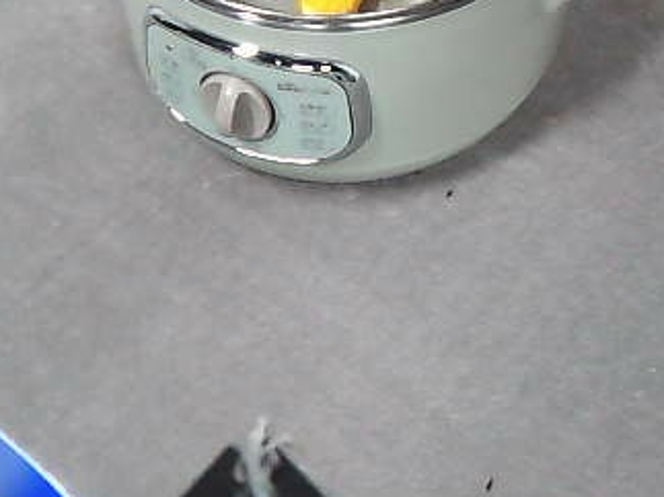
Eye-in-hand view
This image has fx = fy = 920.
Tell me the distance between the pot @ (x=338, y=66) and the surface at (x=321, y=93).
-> 1.5 cm
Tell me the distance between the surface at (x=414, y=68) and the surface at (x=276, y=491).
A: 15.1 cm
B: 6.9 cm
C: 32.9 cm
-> C
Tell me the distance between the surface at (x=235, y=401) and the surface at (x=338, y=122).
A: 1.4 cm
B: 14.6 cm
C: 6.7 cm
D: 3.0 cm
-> B
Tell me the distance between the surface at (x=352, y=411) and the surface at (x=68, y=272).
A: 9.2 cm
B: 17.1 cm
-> B
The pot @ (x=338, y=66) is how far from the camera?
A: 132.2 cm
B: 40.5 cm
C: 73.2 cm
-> B
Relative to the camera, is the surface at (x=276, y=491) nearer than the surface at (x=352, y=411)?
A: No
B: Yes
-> B
